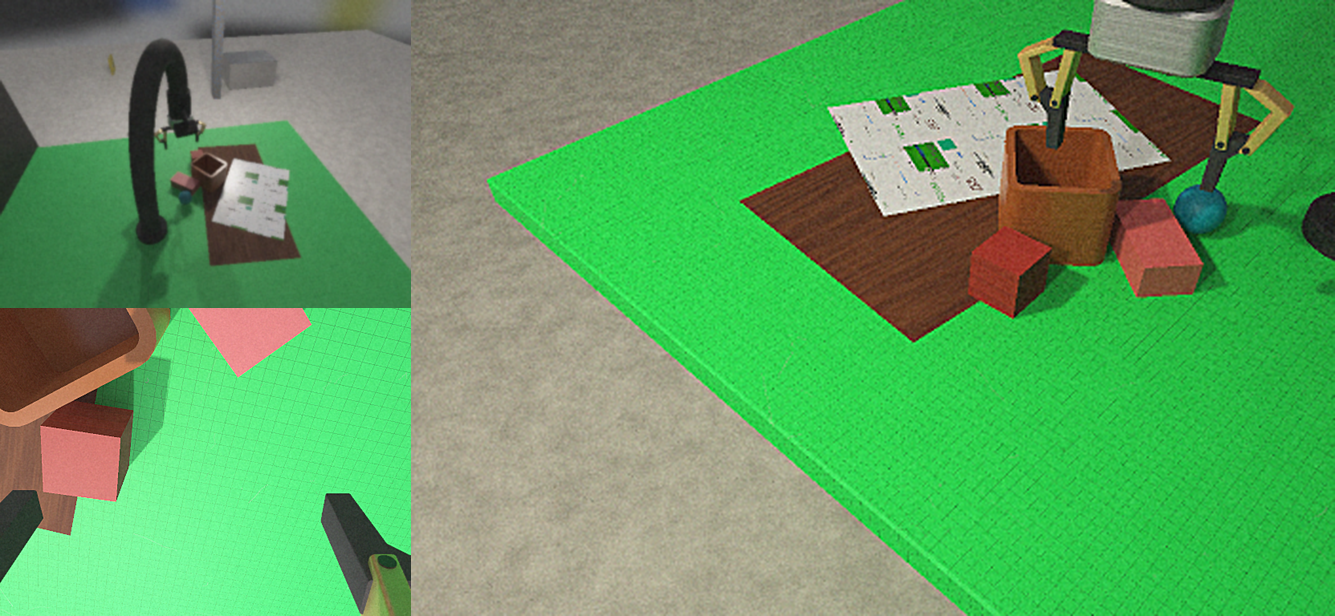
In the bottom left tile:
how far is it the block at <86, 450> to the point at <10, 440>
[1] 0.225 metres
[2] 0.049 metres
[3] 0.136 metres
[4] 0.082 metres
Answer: [4] 0.082 metres
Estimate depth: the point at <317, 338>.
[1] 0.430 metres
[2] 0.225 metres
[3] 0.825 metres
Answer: [2] 0.225 metres
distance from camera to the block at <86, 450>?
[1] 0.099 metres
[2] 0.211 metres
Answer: [2] 0.211 metres
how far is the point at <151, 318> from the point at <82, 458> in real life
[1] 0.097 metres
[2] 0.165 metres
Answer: [1] 0.097 metres
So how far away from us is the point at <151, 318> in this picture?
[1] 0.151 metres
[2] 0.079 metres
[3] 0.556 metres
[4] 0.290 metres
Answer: [1] 0.151 metres
